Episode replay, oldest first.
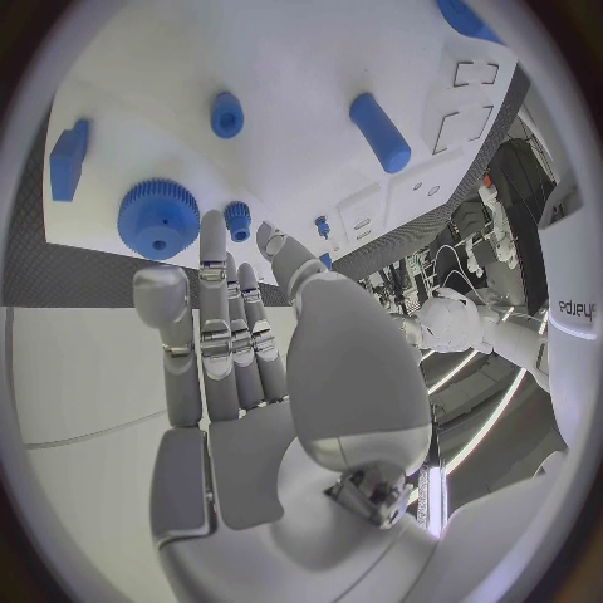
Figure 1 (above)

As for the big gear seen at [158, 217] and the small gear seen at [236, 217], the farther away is the small gear.
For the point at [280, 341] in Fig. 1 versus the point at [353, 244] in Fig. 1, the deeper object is the point at [280, 341] in Fig. 1.
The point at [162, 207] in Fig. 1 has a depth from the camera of 3.2 in.
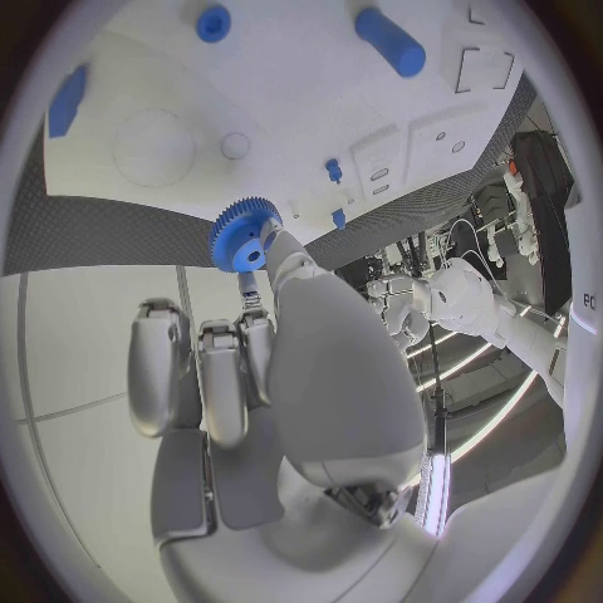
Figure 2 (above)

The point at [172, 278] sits 32.8 in from the camera.
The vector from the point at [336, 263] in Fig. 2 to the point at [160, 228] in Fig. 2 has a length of 21.2 in.
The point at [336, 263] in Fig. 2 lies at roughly 23.6 in from the camera.
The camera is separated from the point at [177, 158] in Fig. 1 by 2.8 in.
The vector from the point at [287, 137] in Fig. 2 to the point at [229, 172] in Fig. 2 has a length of 2.2 in.
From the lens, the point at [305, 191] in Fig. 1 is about 5.5 in away.
